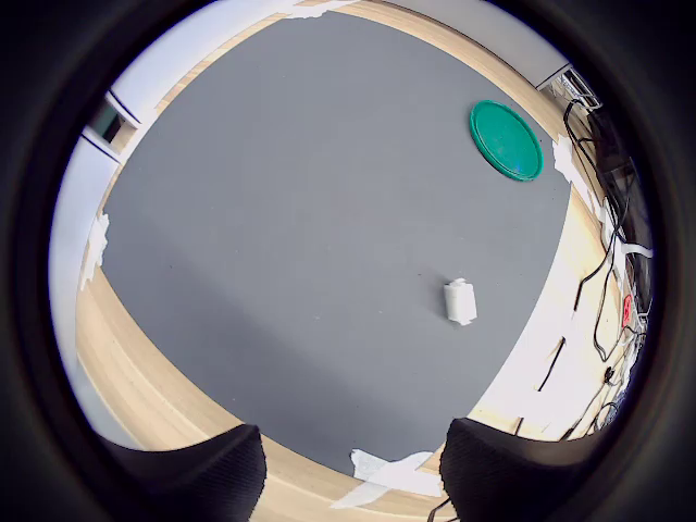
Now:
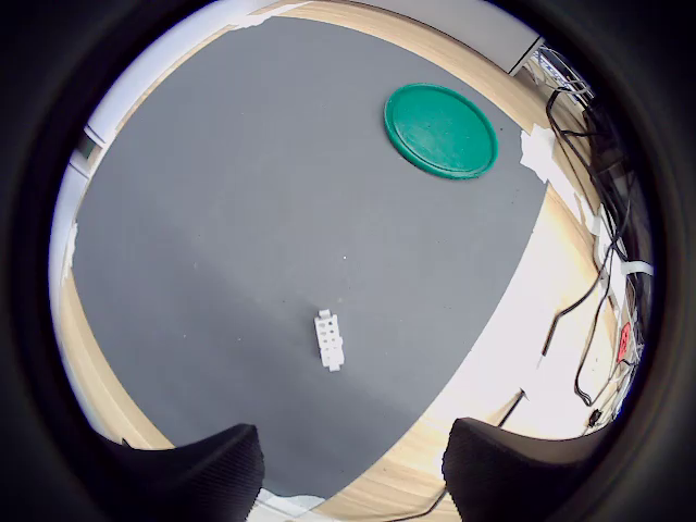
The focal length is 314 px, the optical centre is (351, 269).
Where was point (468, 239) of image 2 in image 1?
[530, 225]
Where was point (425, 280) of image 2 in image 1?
[510, 254]
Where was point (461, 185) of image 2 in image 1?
[523, 185]
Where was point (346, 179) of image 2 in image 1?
[454, 177]
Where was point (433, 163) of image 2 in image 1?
[506, 168]
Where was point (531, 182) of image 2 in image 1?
[561, 182]
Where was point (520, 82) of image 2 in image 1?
[544, 95]
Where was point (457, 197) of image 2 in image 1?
[522, 194]
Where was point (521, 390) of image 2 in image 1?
[563, 337]
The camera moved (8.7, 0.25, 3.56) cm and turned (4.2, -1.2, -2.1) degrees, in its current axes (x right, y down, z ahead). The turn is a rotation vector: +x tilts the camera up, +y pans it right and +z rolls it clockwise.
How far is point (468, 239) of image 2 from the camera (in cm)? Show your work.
Match in image 1: (530, 225)
Lens distortion: too large to triangulate
Estimated depth ≈ 17.9 cm
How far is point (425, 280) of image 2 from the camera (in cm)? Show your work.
Match in image 1: (510, 254)
Lens distortion: too large to triangulate
Estimated depth ≈ 17.4 cm
